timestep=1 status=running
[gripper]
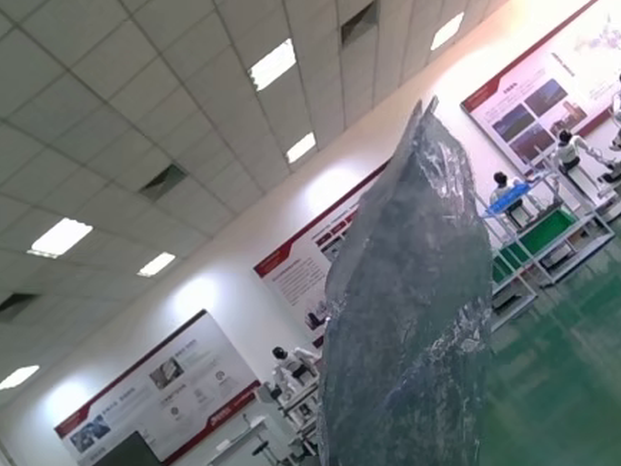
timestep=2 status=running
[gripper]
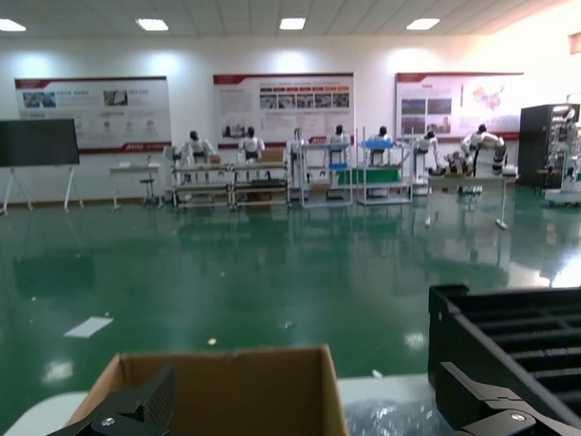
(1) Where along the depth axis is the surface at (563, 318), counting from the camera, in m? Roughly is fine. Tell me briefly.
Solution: Maybe 0.5 m.
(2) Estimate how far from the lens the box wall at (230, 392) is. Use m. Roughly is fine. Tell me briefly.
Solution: 0.4 m, roughly.
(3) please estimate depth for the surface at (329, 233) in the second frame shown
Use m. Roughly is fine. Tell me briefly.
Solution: Estimated at 4.8 m.
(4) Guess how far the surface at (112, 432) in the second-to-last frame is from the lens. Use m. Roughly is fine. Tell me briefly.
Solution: Estimated at 7.9 m.
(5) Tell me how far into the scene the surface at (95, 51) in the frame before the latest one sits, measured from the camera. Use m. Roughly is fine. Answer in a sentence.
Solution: The depth is 4.0 m.
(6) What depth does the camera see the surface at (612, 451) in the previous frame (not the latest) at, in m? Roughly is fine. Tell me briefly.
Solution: 2.6 m from the camera.
